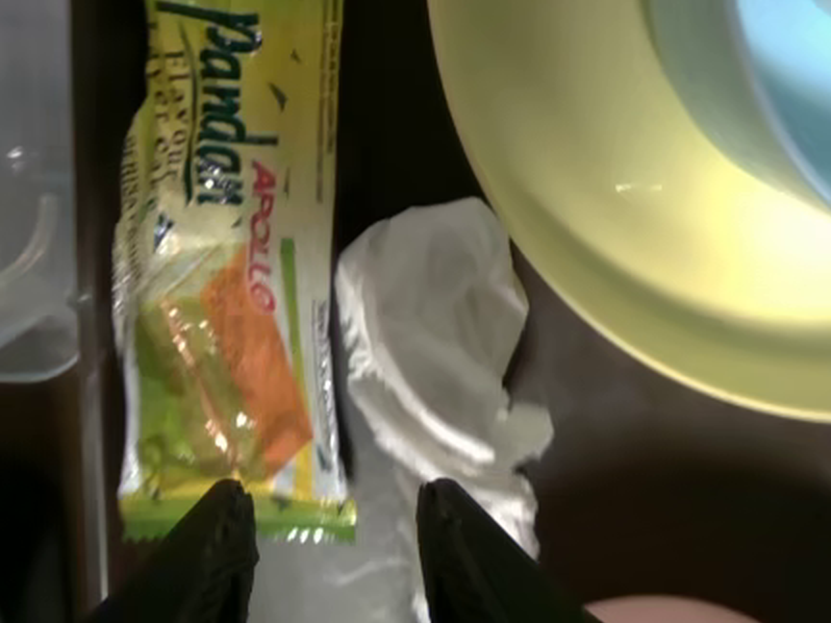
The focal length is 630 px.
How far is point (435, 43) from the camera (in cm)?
11.4
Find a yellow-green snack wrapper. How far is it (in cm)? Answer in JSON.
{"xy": [222, 245], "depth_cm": 13.7}
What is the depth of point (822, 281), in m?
0.14
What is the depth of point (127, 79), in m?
0.14
